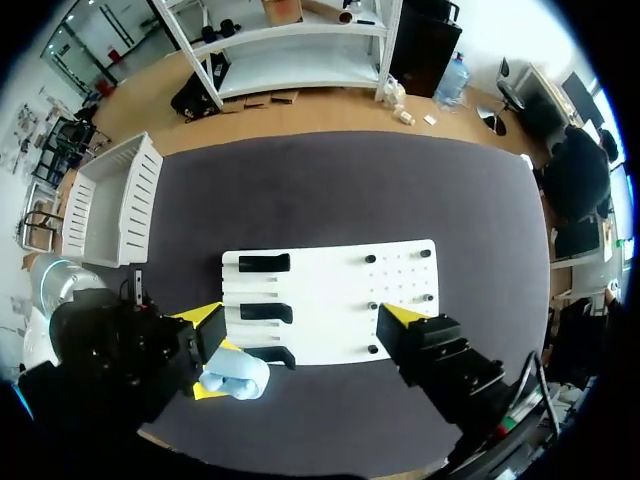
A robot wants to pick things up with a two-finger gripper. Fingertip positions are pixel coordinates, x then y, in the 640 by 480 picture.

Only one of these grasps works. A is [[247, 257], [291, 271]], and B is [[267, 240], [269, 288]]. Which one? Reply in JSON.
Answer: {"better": "B", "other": "too_narrow"}

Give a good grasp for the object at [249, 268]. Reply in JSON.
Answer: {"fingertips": [[267, 248], [268, 280]]}

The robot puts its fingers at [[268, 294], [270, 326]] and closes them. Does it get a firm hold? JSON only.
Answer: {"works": true}

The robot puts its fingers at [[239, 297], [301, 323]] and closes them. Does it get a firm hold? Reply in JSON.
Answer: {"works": true}

